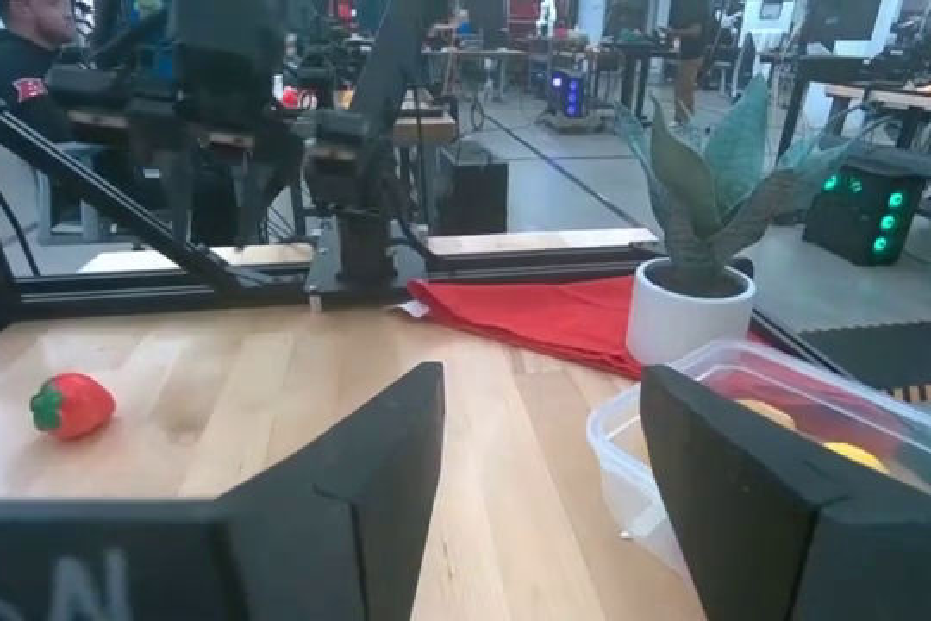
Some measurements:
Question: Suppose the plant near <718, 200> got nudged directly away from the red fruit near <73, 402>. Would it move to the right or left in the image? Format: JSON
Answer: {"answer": "right"}

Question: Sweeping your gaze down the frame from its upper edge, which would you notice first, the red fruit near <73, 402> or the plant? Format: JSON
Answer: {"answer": "the plant"}

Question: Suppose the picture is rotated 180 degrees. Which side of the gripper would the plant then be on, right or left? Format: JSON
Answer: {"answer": "left"}

